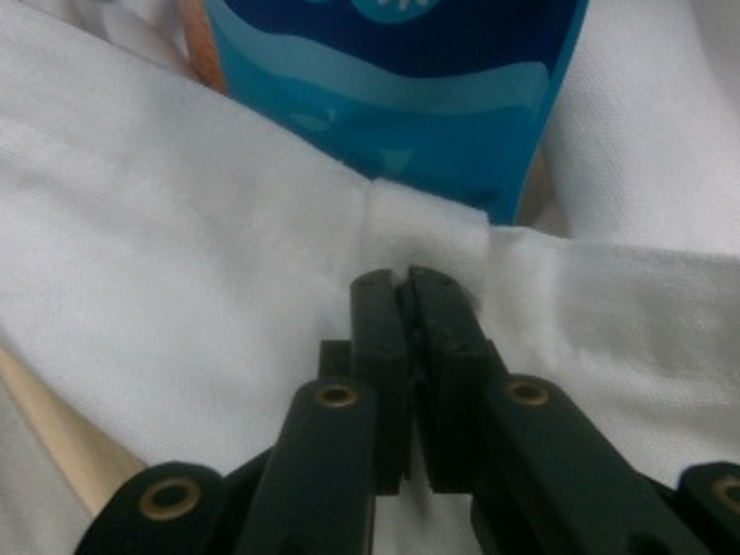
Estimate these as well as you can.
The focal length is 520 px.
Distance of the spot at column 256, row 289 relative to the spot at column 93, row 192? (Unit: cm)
The distance is about 6.4 cm.
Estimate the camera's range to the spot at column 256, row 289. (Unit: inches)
The spot at column 256, row 289 sits about 5.5 in away.
